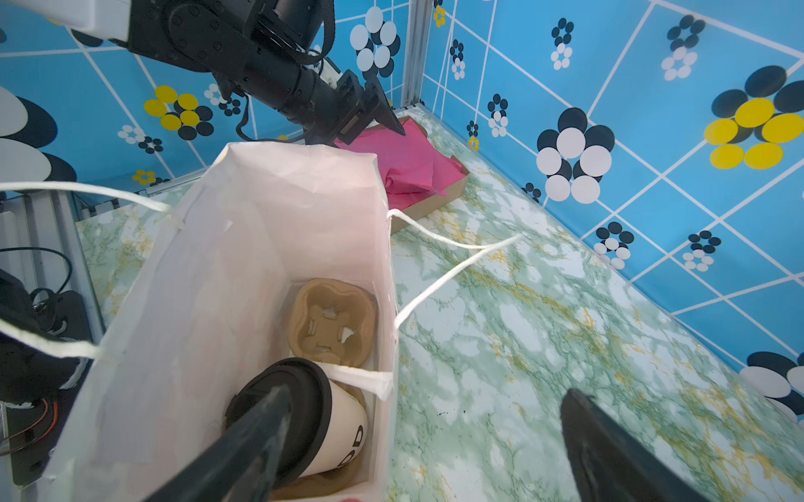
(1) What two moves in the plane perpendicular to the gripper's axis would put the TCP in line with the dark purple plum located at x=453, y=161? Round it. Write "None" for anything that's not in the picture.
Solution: None
(2) gripper to the coffee located at x=338, y=421 move?? left right up down fwd back
Roughly is fine. Write "None" for anything that's not in the picture.
Solution: left 74 mm, down 158 mm, forward 95 mm
